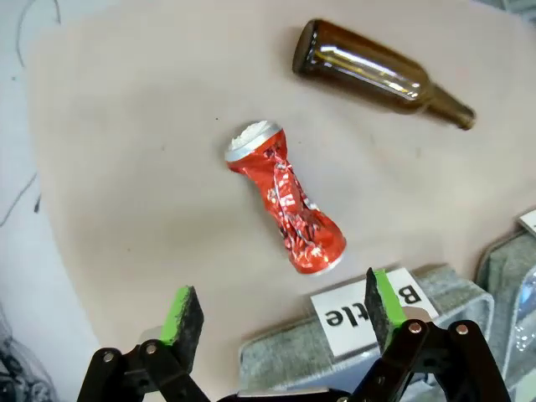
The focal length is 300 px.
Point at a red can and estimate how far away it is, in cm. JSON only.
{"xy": [285, 198], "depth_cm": 22.9}
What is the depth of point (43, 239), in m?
0.24
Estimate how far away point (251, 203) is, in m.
0.27
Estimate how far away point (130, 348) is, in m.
0.28
